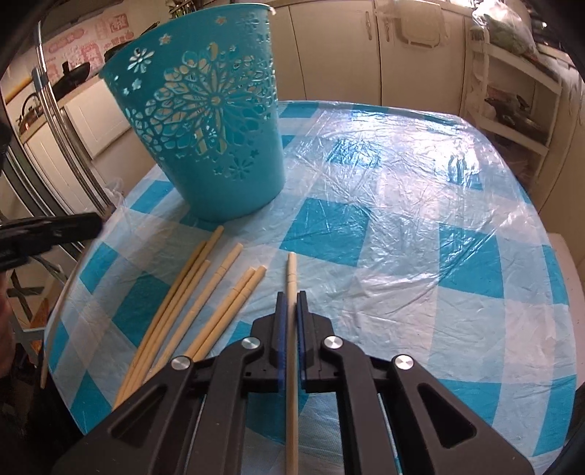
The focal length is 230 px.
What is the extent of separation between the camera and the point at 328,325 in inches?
3.70

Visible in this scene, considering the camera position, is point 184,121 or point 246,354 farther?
point 184,121

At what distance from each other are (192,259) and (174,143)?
8.8 cm

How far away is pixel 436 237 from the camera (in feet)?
0.454

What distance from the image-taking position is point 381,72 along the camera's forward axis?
68.2cm

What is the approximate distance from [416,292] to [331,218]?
82 mm

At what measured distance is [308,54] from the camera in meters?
0.742

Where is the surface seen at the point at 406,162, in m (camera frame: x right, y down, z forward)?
(0.114, -0.082, 0.195)

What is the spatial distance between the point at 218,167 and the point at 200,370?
12.5cm

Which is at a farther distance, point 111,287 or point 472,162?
point 472,162

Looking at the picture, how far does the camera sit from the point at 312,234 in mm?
160

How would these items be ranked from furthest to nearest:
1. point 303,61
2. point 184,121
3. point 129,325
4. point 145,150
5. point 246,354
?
point 145,150, point 303,61, point 129,325, point 184,121, point 246,354

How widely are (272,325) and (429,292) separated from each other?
95 millimetres

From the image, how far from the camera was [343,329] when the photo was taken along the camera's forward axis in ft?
0.377

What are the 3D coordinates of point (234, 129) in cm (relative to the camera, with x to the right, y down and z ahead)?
(-3.7, -7.4, 12.7)

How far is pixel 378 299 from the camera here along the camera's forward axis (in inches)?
4.77

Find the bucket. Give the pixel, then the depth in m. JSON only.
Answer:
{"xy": [216, 121], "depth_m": 0.116}

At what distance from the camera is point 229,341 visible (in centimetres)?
12.0
